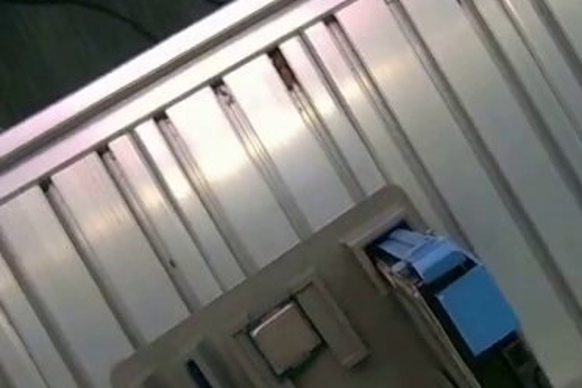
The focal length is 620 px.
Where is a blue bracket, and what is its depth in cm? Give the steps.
Pixel: (447, 273)
Edges: (433, 300), (476, 258)
Size in pixels = √((476 - 433)² + (300 - 258)²) = 60 px
Real size ≈ 2.2 cm
Depth = focal length × real size / size in pixels = 620 × 2.2 / 60 = 22.7 cm
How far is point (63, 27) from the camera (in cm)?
120.3
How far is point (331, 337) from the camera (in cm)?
36.0
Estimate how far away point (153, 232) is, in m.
0.376
